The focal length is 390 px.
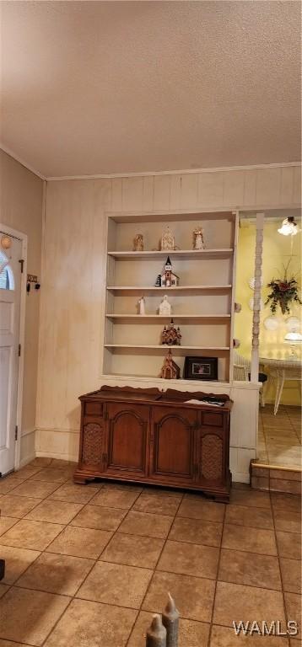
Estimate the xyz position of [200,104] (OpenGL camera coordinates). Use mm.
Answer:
(335, 1484, -2674)

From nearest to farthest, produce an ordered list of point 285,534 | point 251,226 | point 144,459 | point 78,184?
point 285,534
point 144,459
point 78,184
point 251,226

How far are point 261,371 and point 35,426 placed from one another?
3661 mm

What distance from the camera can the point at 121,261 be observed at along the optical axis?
4.21 metres

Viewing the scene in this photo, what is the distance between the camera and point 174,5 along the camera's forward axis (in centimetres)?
187

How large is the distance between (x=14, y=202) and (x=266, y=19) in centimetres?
251

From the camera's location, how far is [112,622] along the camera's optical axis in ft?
6.05

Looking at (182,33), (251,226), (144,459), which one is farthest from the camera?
(251,226)

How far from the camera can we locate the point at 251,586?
84.7 inches

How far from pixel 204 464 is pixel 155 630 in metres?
2.55

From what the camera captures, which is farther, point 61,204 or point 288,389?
point 288,389

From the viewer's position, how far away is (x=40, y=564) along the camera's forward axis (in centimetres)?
227

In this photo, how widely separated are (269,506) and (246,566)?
885 mm

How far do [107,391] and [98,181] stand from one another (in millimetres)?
2133

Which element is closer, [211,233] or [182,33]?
[182,33]

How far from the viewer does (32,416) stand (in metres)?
4.07

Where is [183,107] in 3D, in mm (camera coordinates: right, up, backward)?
(224, 1490, -2715)

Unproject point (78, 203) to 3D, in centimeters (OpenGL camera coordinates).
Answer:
(-75, 124, -408)

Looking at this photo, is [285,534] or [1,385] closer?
[285,534]

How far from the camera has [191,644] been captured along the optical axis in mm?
1739

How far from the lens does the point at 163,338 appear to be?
3945mm

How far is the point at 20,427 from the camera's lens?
3.82 m

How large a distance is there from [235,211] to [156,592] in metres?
3.04
